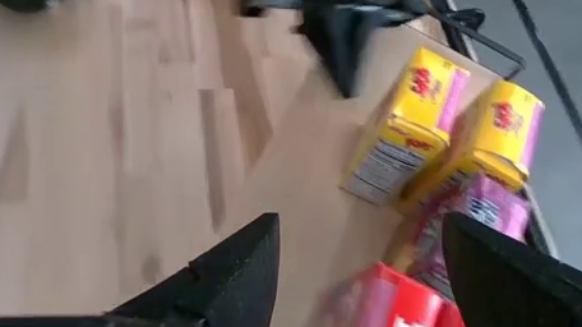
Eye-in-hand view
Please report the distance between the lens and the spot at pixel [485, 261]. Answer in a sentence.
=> Seen from the camera, the spot at pixel [485, 261] lies at a depth of 7.9 cm.
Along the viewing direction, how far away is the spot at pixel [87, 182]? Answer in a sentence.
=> The camera is separated from the spot at pixel [87, 182] by 47.3 cm.
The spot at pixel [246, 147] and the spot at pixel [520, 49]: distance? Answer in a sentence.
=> In the real scene, the spot at pixel [246, 147] and the spot at pixel [520, 49] are separated by 200.9 cm, point to point.
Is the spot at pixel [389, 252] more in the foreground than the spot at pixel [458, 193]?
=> no
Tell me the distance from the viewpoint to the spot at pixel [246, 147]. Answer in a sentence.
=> The range from the camera to the spot at pixel [246, 147] is 52.7 cm.
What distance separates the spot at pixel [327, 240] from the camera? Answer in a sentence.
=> Relative to the camera, the spot at pixel [327, 240] sits at a depth of 34.3 cm.
